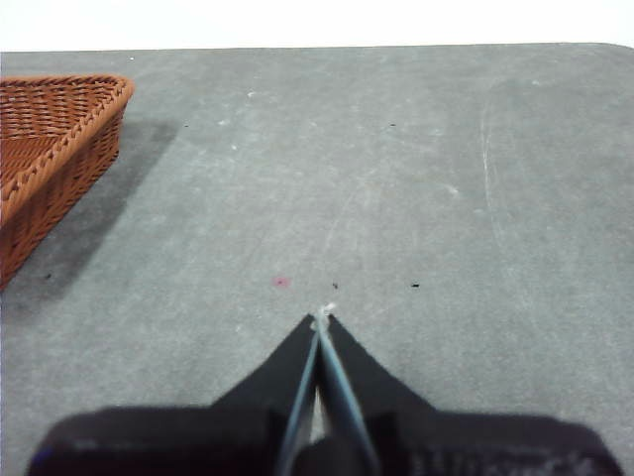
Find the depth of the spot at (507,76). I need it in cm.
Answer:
57.5 centimeters
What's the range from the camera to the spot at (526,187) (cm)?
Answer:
37.9 centimeters
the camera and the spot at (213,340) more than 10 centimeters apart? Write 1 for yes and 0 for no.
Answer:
1
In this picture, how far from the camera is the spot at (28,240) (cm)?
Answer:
30.5 centimeters
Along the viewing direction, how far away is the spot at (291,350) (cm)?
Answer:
10.1 centimeters
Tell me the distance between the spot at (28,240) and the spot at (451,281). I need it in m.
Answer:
0.287 meters
